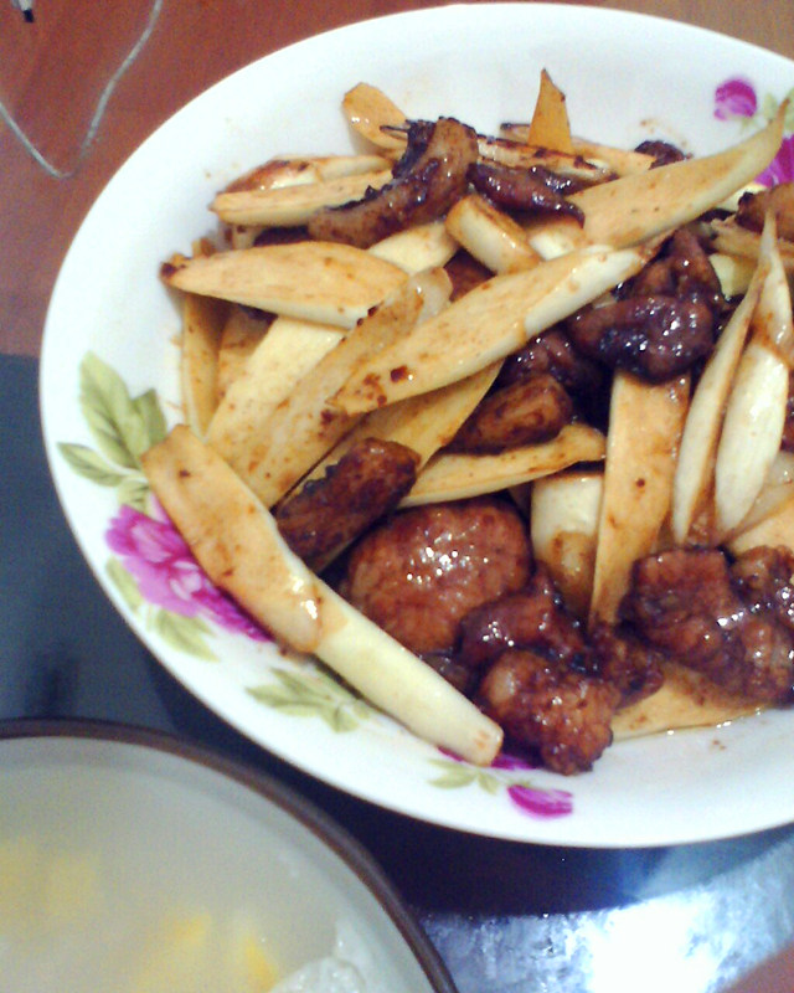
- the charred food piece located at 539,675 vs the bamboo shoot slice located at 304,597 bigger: The bamboo shoot slice
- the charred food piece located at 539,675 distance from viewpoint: 26.3 cm
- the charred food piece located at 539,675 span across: 2.8 cm
